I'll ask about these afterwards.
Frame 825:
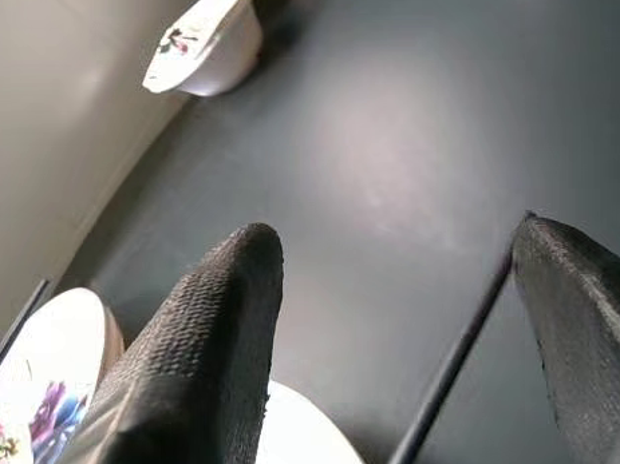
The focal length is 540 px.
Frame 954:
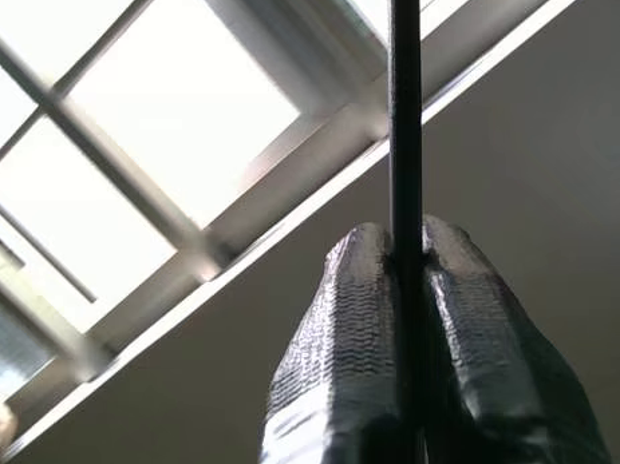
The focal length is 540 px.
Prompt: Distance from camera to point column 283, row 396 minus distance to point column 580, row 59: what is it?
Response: Around -246 mm.

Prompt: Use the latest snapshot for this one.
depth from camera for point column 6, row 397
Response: Around 530 mm.

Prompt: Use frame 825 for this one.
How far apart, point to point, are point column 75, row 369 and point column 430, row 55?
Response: Around 326 mm.

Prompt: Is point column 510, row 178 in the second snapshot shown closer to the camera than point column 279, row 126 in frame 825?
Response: Yes.

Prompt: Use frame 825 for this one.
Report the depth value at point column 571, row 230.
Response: Around 89 mm.

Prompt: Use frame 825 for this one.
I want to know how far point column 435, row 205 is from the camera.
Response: Around 246 mm.

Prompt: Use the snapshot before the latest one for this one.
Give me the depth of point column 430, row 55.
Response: Around 322 mm.

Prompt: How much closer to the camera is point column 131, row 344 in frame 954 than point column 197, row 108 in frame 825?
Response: 102 mm.

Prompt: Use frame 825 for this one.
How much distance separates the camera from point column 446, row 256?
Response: Around 225 mm.

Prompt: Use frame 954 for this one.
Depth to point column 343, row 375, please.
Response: Around 61 mm.

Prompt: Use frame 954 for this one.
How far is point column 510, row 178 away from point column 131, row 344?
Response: Around 342 mm.

